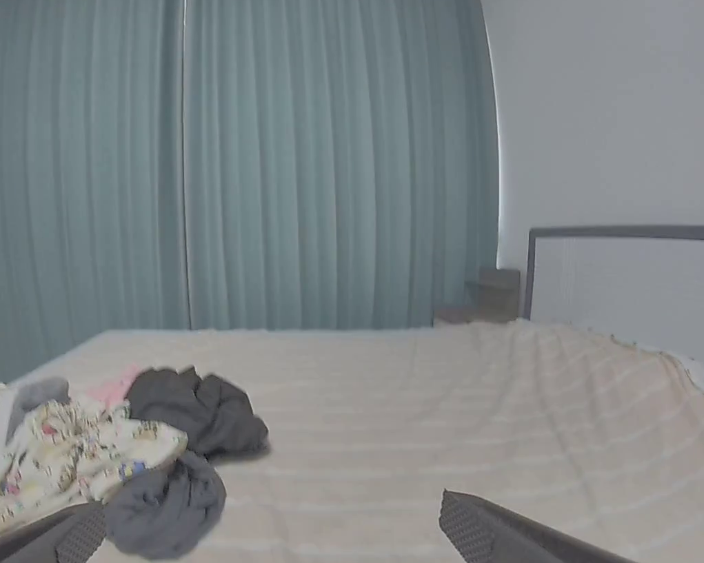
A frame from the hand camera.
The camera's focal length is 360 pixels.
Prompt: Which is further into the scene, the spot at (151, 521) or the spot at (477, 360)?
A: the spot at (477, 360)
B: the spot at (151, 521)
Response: A

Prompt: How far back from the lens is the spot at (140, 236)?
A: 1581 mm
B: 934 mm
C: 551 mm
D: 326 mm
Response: A

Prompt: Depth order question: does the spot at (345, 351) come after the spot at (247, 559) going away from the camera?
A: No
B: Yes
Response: B

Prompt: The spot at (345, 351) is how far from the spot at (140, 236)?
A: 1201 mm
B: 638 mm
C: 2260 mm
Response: A

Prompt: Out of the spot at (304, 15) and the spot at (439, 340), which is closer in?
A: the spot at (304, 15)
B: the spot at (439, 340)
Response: B

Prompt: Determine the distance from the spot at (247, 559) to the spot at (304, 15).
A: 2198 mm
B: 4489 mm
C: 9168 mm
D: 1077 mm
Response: A

